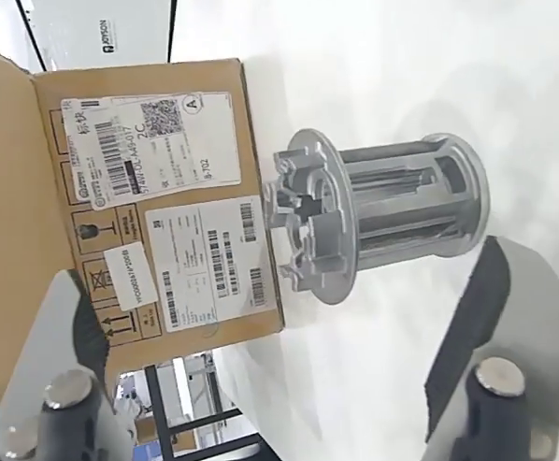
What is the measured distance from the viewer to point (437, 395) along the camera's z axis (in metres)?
0.086

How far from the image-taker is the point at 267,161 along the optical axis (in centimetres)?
36.1

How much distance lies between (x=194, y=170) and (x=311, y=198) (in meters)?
0.227

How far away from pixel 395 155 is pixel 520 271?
73 mm

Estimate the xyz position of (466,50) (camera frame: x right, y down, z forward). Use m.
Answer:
(0.061, -0.057, 0.144)

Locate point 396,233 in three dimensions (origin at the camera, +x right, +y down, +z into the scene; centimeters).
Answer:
(3.7, 0.3, 14.3)

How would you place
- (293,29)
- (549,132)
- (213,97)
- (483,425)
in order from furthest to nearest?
(213,97) → (293,29) → (549,132) → (483,425)

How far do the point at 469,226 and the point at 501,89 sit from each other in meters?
0.045

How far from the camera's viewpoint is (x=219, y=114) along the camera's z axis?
1.204ft

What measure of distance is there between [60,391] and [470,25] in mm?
149

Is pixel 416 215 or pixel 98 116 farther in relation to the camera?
pixel 98 116

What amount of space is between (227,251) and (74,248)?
0.378ft

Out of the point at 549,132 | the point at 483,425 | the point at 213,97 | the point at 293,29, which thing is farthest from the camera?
the point at 213,97

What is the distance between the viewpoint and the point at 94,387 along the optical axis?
8.0 cm

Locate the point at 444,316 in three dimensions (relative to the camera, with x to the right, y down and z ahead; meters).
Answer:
(0.067, 0.038, 0.181)

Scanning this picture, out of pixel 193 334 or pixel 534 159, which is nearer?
pixel 534 159

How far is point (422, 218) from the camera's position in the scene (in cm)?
14.3

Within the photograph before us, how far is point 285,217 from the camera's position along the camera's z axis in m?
0.168

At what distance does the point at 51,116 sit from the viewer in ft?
1.099

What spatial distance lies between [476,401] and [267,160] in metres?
0.303

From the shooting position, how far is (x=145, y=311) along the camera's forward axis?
363 mm

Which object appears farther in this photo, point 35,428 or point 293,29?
point 293,29

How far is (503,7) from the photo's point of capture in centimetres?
12.7
